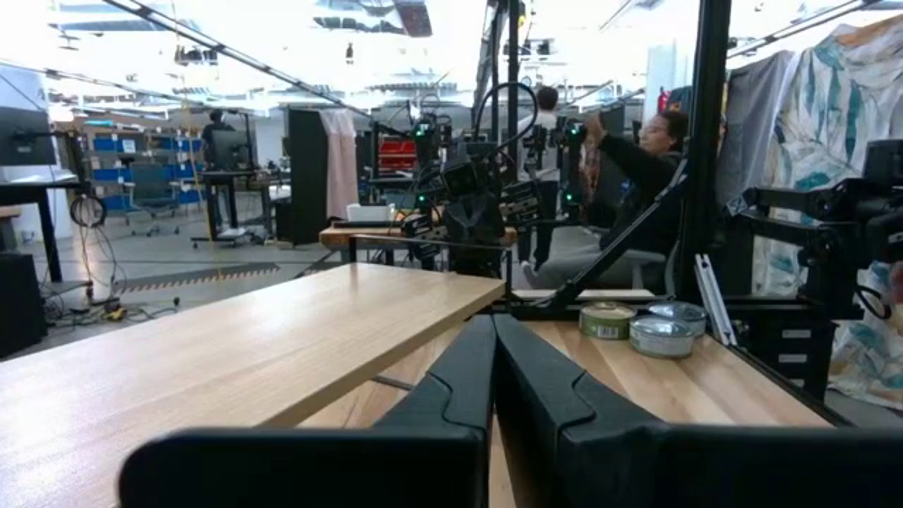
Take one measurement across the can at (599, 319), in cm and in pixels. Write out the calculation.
Real span ≈ 7.2 cm
Edge pixels: (579, 317), (628, 323)
Span in the image = sqrt((628 - 579)^2 + (323 - 317)^2) = 49 px
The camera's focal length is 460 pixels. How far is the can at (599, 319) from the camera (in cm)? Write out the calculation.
Distance from the camera = focal length * real span / span in the image = 460 * 7.2 / 49 = 67.6 cm
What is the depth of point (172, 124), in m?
4.957
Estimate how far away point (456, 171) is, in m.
0.605
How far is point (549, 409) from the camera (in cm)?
6.3
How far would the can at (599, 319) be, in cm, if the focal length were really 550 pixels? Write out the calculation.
Distance from the camera = focal length * real span / span in the image = 550 * 7.2 / 49 = 80.8 cm
